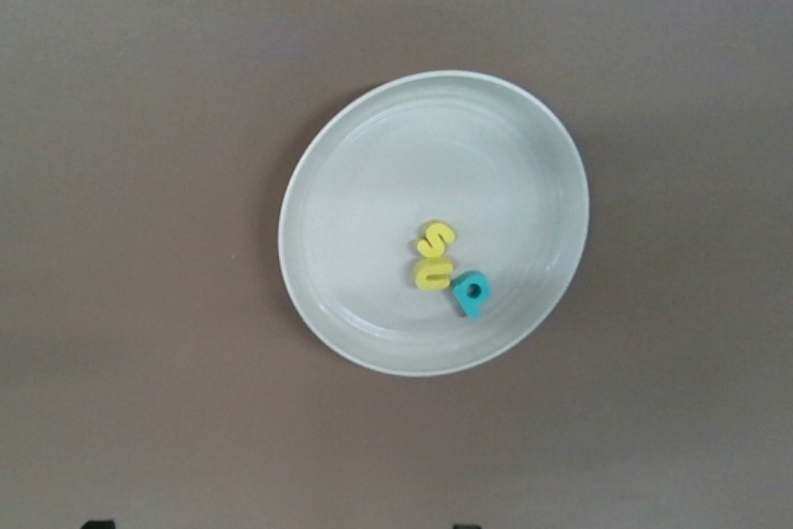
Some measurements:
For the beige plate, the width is 7.8 inches.
